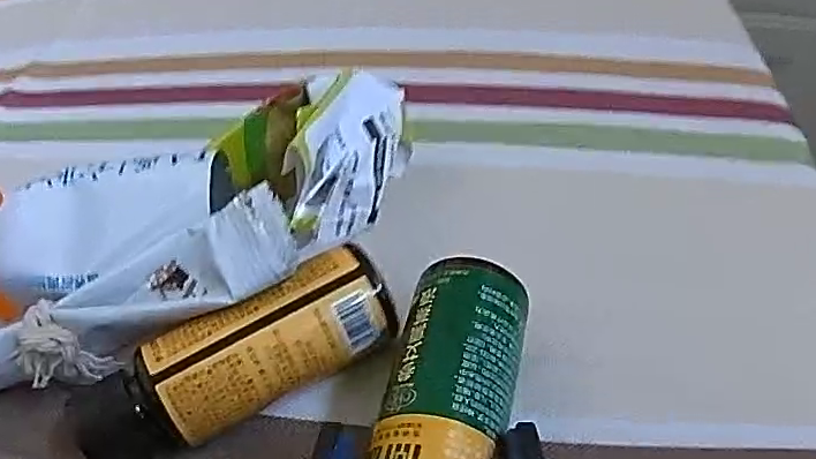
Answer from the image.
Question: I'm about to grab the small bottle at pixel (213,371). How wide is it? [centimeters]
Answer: 2.2 centimeters

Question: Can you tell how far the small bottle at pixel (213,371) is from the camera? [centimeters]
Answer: 13.2 centimeters

